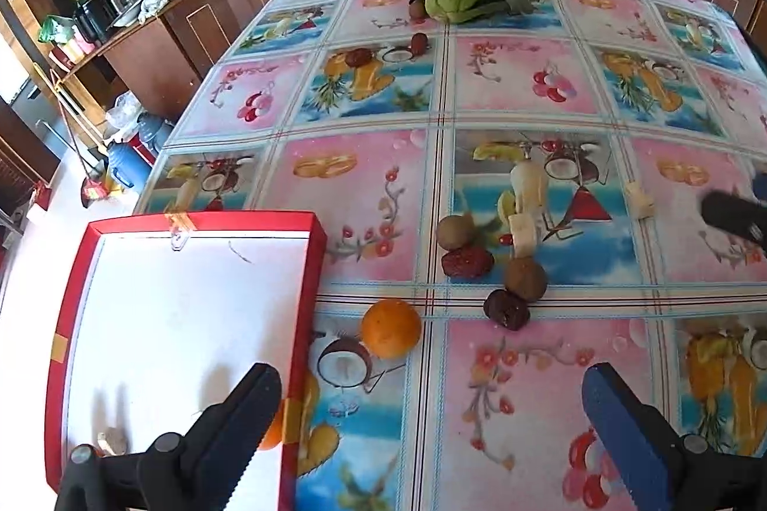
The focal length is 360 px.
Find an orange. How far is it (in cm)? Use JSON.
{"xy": [392, 329], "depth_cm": 17.9}
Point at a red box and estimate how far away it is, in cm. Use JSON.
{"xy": [312, 289], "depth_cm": 20.7}
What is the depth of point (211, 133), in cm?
29.5
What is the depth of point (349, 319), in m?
0.210
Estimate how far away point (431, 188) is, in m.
0.242
